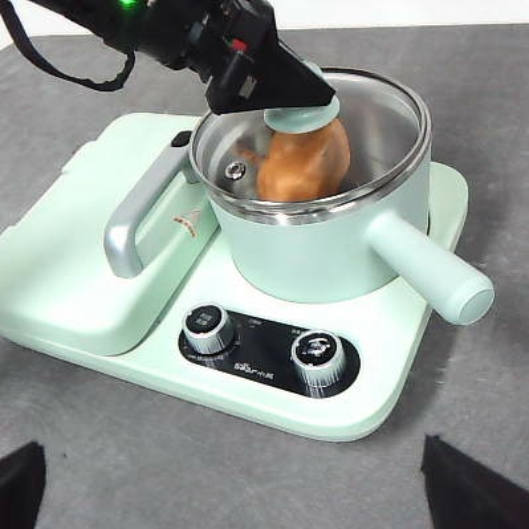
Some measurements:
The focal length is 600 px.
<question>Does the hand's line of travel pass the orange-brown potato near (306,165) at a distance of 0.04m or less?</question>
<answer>No.</answer>
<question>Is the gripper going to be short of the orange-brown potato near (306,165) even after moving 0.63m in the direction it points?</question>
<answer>No.</answer>
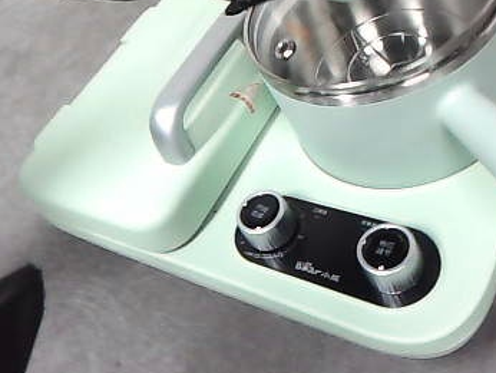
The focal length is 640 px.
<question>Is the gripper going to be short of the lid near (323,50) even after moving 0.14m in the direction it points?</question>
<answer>Yes.</answer>
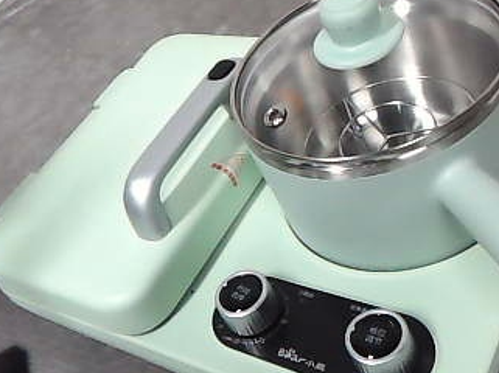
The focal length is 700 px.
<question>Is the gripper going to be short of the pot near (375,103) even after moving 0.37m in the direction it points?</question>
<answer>No.</answer>
